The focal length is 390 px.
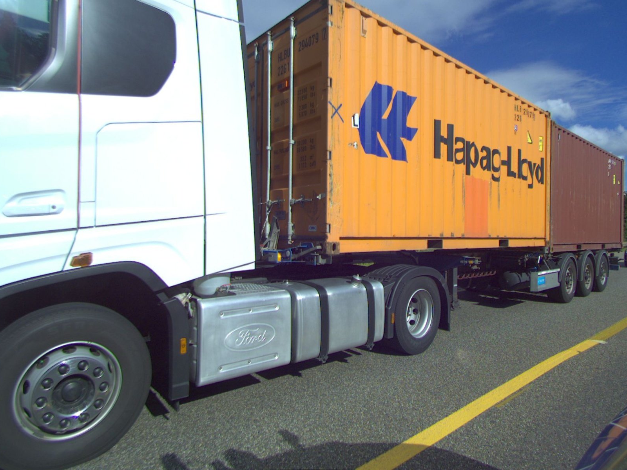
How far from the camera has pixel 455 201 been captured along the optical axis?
539cm

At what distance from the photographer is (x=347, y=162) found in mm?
4017

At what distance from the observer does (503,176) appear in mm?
6360

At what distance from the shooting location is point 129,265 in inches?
101

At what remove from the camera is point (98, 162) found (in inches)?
97.1

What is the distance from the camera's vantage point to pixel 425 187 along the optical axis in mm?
4976

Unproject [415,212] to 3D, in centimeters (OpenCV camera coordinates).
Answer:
(126, -27, 483)

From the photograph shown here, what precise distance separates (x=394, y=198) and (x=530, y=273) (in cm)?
513

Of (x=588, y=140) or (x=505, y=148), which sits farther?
(x=588, y=140)

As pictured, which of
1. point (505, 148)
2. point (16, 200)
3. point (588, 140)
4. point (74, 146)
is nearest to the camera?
point (16, 200)

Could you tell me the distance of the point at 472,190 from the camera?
5.71 meters

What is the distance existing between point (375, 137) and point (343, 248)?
127 cm

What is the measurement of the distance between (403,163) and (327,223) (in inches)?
51.5

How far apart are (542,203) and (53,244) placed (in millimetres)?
7896

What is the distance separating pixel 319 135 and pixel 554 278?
6387 mm

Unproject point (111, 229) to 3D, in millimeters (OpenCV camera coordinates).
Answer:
(-1348, -36, 2576)

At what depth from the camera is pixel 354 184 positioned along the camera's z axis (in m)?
4.13

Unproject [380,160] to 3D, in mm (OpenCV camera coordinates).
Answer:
(753, -810, 4392)

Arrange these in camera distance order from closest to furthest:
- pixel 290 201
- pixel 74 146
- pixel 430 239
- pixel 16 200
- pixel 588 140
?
pixel 16 200 → pixel 74 146 → pixel 290 201 → pixel 430 239 → pixel 588 140

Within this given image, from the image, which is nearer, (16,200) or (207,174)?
(16,200)

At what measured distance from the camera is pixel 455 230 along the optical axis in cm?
537

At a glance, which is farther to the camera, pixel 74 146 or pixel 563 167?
pixel 563 167

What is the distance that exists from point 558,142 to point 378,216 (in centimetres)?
585
